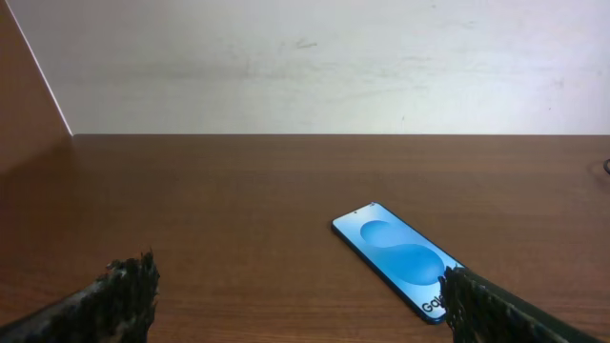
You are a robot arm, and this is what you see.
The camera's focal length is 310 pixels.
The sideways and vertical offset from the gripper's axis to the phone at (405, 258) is 0.105 meters to the right and 0.153 meters down.
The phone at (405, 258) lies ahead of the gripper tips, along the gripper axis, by 0.182 meters.
